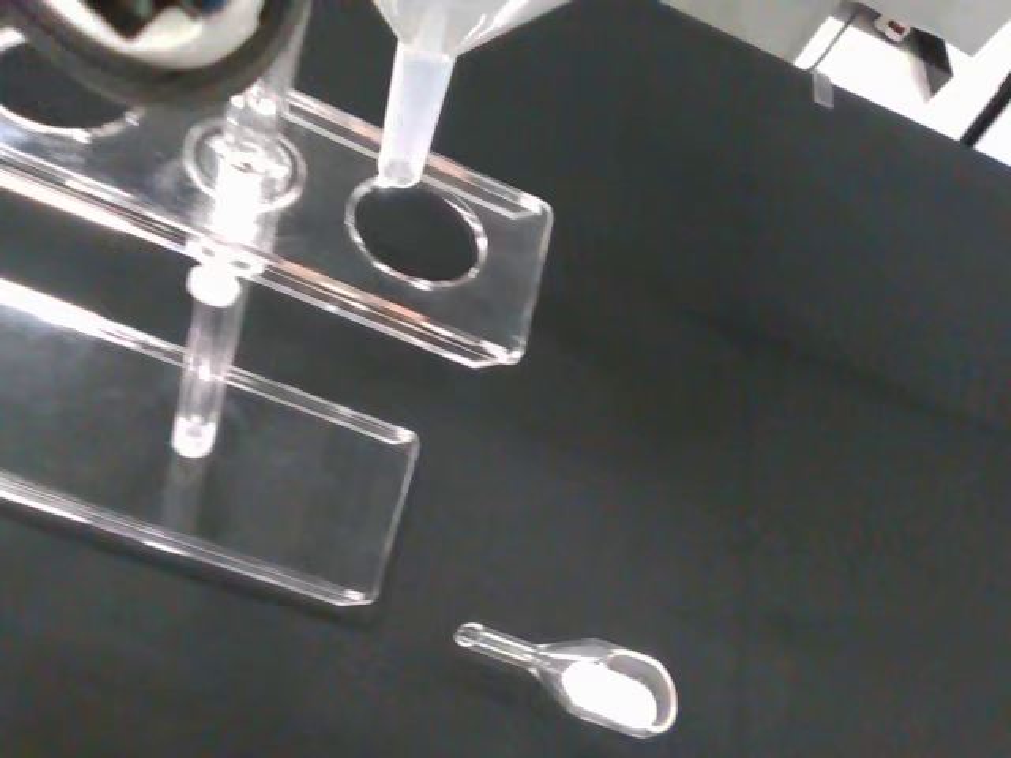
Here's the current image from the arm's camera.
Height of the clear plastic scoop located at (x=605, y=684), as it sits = 2.1 centimeters
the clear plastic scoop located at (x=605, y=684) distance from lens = 44.8 centimeters
